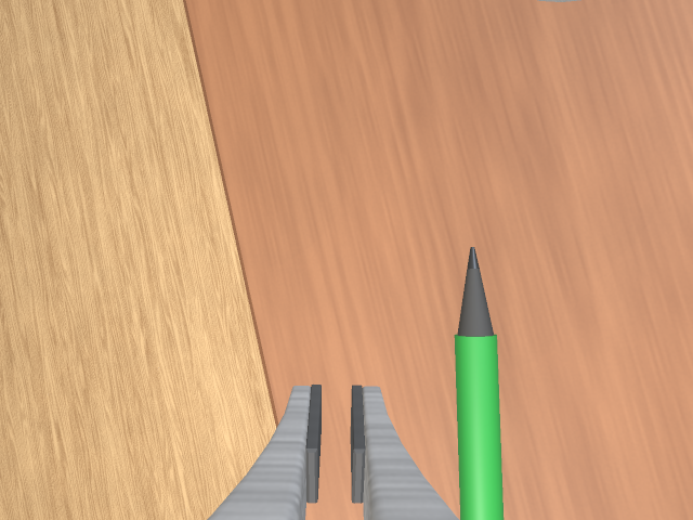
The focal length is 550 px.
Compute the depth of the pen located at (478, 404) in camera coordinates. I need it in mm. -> 137
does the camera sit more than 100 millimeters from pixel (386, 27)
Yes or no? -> yes
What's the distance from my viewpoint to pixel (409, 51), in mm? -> 157
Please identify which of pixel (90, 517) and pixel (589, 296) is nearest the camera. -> pixel (589, 296)
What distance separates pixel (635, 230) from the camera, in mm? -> 139
